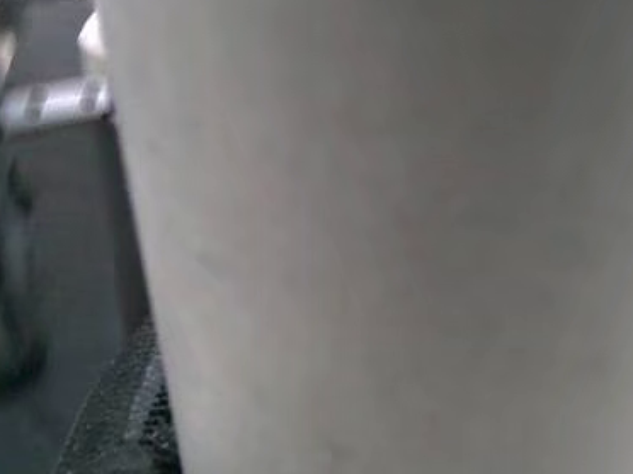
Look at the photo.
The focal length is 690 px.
Determine whether the spot at pixel x=507, y=109 is located at a distance greater than 0.026 m from the camera.
A: No B: Yes

B

Please report the distance between the lens and the spot at pixel x=383, y=337.
A: 0.05 m B: 0.03 m C: 0.01 m D: 0.02 m

A

What's the depth to the spot at pixel x=257, y=316?
A: 0.11 m B: 0.05 m

B

How far away does the spot at pixel x=518, y=126 sit from the point where this was shot?
A: 0.04 m B: 0.03 m

A

